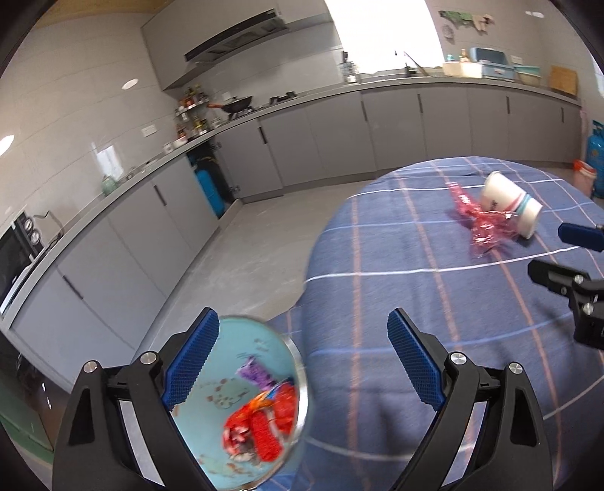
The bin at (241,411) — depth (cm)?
around 26.8 centimeters
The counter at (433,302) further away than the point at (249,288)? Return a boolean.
false
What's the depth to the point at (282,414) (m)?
around 0.243 meters
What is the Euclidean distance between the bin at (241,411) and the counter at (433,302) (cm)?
around 29.2 centimeters
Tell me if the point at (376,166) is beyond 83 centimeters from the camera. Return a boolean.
true
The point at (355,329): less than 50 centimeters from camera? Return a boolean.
true
